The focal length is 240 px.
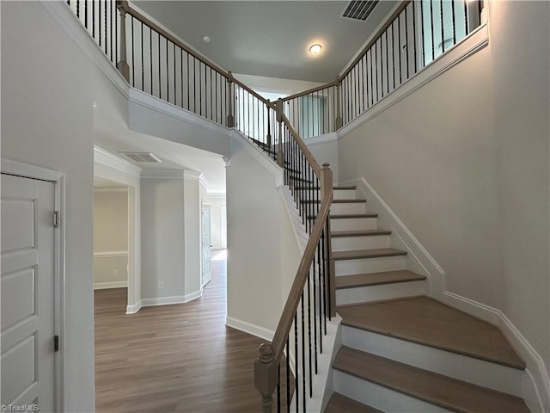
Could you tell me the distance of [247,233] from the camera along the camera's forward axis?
368 cm

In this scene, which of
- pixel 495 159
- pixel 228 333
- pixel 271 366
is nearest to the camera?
pixel 271 366

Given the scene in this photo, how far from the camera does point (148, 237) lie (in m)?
4.82

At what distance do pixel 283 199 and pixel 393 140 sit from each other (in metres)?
1.48

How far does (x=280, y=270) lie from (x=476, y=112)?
2.58 m

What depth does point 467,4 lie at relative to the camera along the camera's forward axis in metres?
2.18

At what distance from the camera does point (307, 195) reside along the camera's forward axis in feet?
9.95

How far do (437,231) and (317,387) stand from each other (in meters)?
1.70

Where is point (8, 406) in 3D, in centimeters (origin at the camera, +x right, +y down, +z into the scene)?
(-134, 100, 121)

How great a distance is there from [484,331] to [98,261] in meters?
7.33

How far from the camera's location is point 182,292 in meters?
4.89

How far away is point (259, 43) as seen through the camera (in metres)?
4.87

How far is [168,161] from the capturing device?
4074mm

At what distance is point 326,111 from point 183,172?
3.80 metres

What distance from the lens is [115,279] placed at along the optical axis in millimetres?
6145

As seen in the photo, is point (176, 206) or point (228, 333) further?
point (176, 206)

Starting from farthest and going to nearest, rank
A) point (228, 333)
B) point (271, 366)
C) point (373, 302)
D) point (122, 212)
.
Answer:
point (122, 212) → point (228, 333) → point (373, 302) → point (271, 366)

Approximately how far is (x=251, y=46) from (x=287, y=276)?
465 cm

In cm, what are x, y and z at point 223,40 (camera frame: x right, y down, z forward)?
(-102, -331, 481)

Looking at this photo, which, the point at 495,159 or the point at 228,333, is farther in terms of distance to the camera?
the point at 228,333

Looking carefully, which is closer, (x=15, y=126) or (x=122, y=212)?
(x=15, y=126)

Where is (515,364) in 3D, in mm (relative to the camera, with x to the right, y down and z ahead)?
(1299, 853, 1306)

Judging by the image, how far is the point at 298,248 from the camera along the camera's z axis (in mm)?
2529
